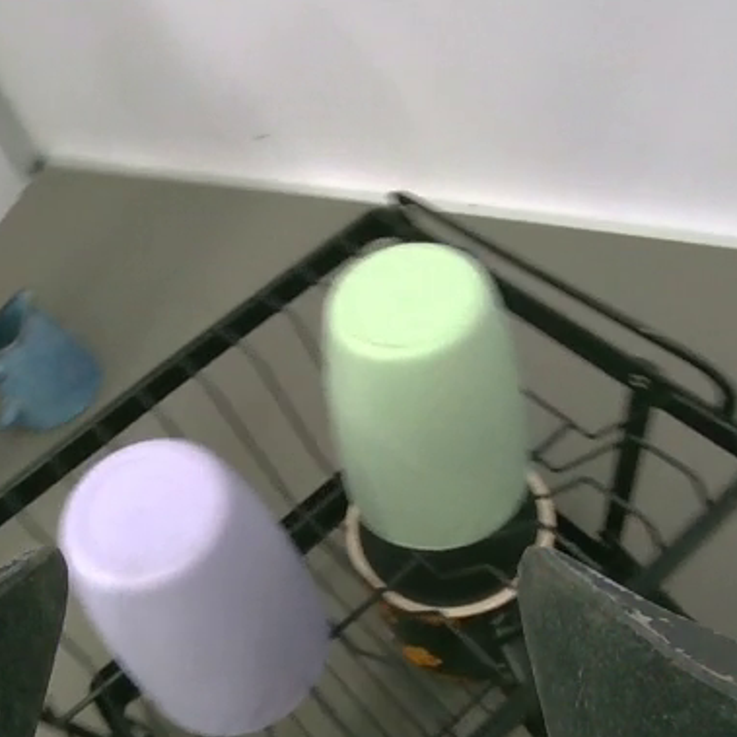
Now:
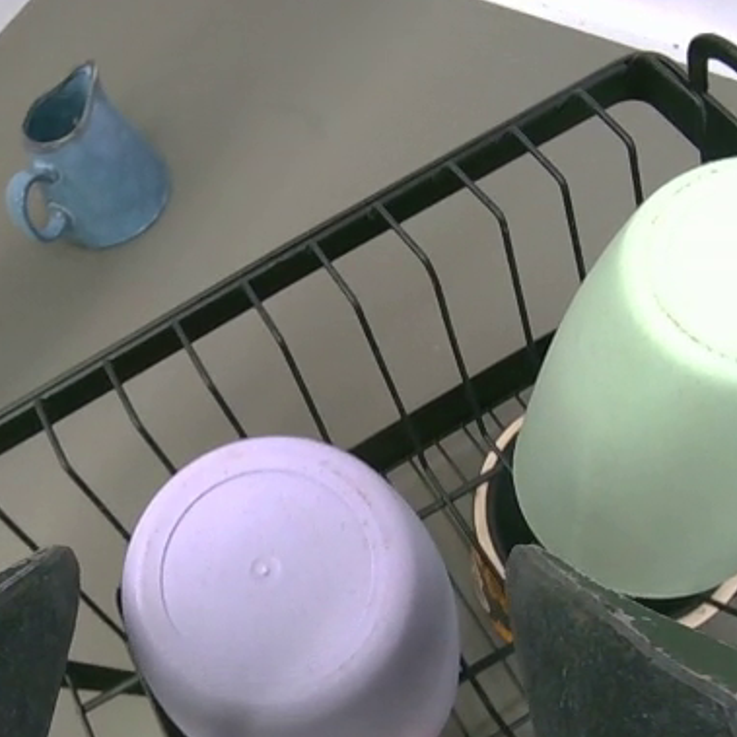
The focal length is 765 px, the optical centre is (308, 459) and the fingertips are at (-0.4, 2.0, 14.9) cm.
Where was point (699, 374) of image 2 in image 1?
[375, 359]
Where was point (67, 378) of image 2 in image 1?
[24, 472]
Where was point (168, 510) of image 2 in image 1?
[87, 491]
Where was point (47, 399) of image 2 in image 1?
[12, 490]
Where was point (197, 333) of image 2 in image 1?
[113, 432]
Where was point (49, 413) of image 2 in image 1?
[16, 501]
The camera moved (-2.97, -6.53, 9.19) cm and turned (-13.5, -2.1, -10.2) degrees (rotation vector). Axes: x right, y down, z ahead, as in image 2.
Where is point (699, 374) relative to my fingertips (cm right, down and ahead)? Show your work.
Same point in image 1: (375, 359)
Lens distortion: small
With the camera's turn undone = (375, 359) rotated by (13.5, 2.1, 10.2) degrees = (443, 184)
Shift in x = 443 − 699 = -256 px
Pixels from centre = 443 − 308 = 135 px
Depth = (focal length × move right − pixels from centre × move ahead) / shift = (765 × (-2.97) − 135 × 9.19) / (-256) = (-2272.05 − 1240.65) / (-256) = -3512.7 / (-256) = 13.7 cm
Right of the camera = (x − centre x) × depth / focal length = (699 − 308) × 13.7 / 765 = 7.0 cm
Down from the camera = (y − centre y) × depth / focal length = (374 − 459) × 13.7 / 765 = -1.5 cm
From the fingertips = (right, down, depth) − fingertips = (7.0, -1.5, 13.7) − (-0.4, 2.0, 14.9) = (7.4, -3.5, -1.2) cm
Would the fingertips close on that exact spot? no
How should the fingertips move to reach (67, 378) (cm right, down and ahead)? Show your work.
Same point in image 1: (24, 472)
Lens distortion: small
With the camera's turn undone = (24, 472) rotated by (13.5, 2.1, 10.2) degrees = (65, 241)
Shift in y = 241 − 378 = -137 px
Pixels from centre = 241 − 459 = -218 px
Depth = (focal length × move down − pixels from centre × move ahead) / shift = (765 × (-6.53) − (-218) × 9.19) / (-137) = (-4995.45 − (-2003.42)) / (-137) = -2992.03 / (-137) = 21.8 cm
Right of the camera = (x − centre x) × depth / focal length = (67 − 308) × 21.8 / 765 = -6.9 cm
Down from the camera = (y − centre y) × depth / focal length = (378 − 459) × 21.8 / 765 = -2.3 cm
From the fingertips = (right, down, depth) − fingertips = (-6.9, -2.3, 21.8) − (-0.4, 2.0, 14.9) = (-6.5, -4.3, 6.9) cm
Would the fingertips close on that exact spot? no
